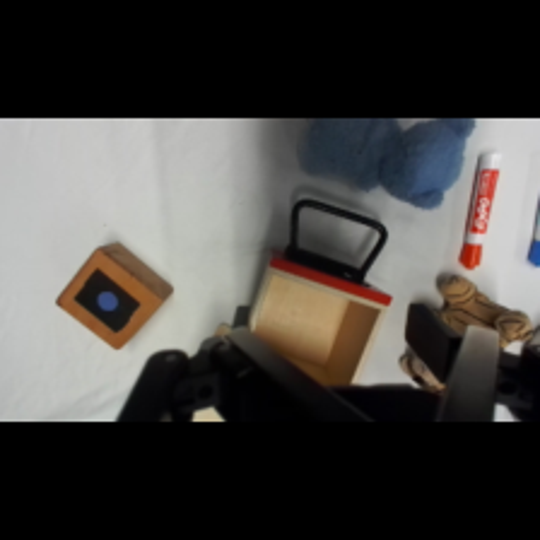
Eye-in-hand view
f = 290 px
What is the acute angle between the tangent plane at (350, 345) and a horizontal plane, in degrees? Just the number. 82
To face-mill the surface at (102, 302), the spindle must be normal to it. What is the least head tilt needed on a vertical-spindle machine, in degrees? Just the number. 0
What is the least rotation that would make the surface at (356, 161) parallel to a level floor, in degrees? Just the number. 26
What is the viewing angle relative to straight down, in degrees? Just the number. 13
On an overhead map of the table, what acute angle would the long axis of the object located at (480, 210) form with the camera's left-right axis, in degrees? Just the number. 89
